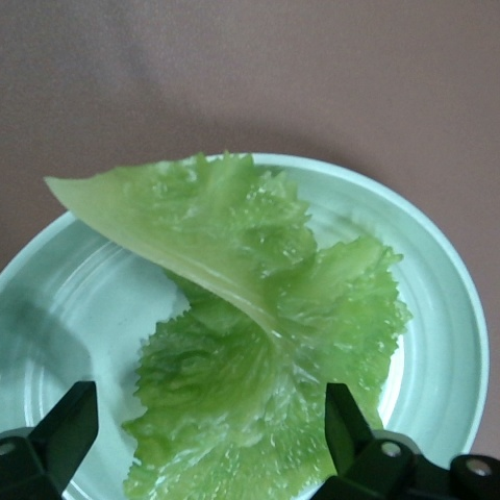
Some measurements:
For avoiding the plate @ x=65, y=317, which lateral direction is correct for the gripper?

Right

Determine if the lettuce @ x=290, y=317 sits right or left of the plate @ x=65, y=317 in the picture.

Right

